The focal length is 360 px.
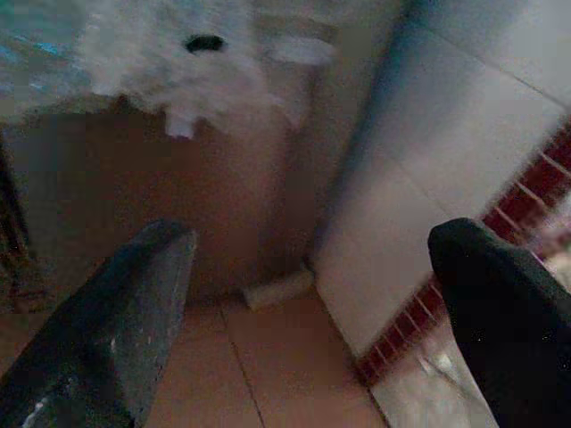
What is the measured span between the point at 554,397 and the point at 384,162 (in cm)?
69.8

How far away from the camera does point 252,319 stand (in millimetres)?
929

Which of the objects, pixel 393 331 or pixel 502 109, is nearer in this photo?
pixel 502 109

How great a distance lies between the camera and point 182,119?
0.429 metres

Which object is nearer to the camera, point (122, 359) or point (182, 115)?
point (122, 359)

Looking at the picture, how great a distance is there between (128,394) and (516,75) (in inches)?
23.61

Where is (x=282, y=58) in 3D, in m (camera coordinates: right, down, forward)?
(-0.004, -0.177, 0.422)

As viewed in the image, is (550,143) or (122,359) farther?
(550,143)

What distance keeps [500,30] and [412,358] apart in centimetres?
63.6

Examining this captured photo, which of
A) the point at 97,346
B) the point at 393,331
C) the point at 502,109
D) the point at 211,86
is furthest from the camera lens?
the point at 393,331

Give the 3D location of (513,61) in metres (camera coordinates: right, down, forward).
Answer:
(0.317, -0.207, 0.501)

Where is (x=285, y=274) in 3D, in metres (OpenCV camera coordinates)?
(-0.001, 0.176, 0.989)

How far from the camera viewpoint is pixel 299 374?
34.53 inches

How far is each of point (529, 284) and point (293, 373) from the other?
89.5 centimetres

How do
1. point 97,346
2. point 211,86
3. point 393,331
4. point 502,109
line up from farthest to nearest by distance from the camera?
1. point 393,331
2. point 502,109
3. point 211,86
4. point 97,346

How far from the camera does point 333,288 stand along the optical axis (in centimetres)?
92.4

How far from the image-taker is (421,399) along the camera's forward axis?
0.816m

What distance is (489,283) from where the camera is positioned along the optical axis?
0.076m

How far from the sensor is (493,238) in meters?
0.083

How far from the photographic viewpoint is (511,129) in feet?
1.702

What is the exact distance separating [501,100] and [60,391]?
2.006 ft

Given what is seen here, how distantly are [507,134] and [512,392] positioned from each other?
0.551m

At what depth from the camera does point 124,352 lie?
0.063 m
